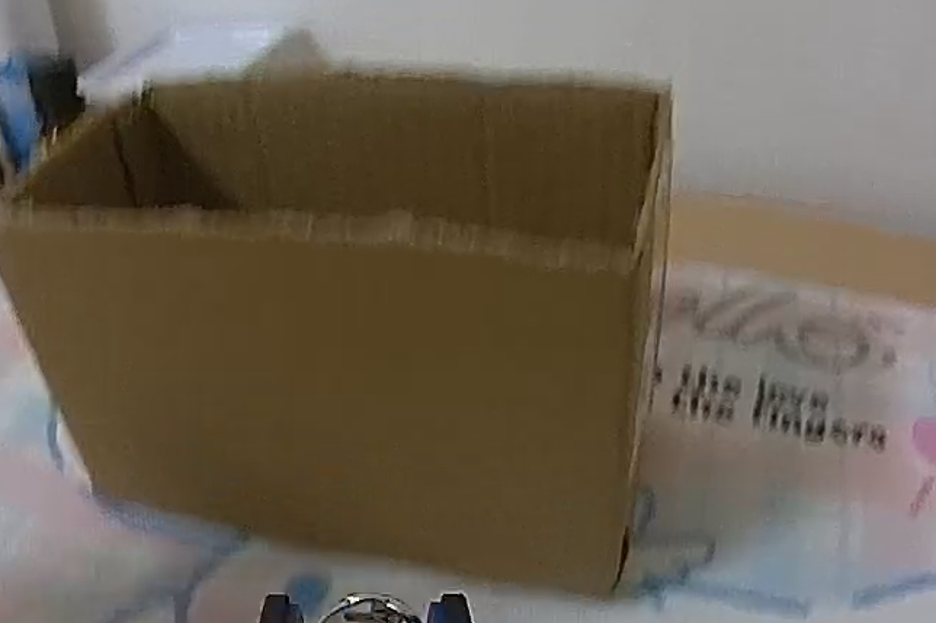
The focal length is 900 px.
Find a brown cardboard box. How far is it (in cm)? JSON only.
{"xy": [336, 311], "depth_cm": 20.2}
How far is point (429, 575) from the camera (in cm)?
26.1
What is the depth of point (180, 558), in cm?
27.9
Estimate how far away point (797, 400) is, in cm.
30.1
